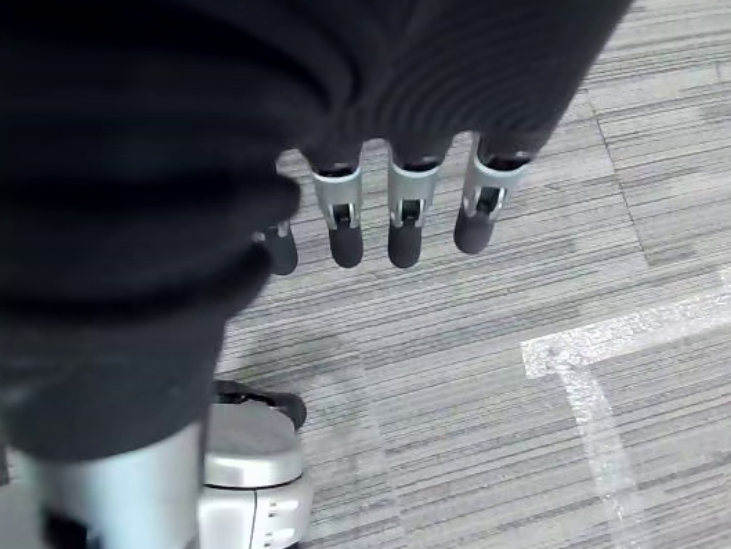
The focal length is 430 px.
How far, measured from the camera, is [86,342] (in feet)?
0.201

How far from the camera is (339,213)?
0.166m

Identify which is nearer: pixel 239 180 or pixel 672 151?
pixel 239 180

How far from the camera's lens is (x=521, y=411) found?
0.602m

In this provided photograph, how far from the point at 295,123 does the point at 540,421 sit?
633mm

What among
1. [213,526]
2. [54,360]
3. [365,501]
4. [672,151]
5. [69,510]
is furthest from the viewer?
[672,151]

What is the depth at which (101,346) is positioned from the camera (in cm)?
6.3

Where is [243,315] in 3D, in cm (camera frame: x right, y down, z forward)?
(-17.1, 5.9, 60.3)

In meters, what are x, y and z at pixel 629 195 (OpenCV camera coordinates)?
(0.403, -0.118, 0.705)

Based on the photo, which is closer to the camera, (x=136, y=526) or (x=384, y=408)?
(x=136, y=526)

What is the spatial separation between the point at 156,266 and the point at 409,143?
0.062 m

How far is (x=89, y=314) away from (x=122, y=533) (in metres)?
0.062

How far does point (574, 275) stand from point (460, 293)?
0.172 metres

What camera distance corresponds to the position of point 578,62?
0.084 meters

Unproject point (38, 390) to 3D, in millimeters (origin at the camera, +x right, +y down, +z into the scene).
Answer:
(-51, 18, 65)

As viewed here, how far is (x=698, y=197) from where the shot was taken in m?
0.715

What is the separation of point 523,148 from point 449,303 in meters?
0.534

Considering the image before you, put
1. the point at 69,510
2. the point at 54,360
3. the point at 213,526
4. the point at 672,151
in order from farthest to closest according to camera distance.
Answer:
1. the point at 672,151
2. the point at 213,526
3. the point at 69,510
4. the point at 54,360

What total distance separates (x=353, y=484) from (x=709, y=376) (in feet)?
1.753

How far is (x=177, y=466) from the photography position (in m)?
0.092

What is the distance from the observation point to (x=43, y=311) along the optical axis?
2.24 inches

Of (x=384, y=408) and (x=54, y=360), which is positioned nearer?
(x=54, y=360)

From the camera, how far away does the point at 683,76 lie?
2.520 ft
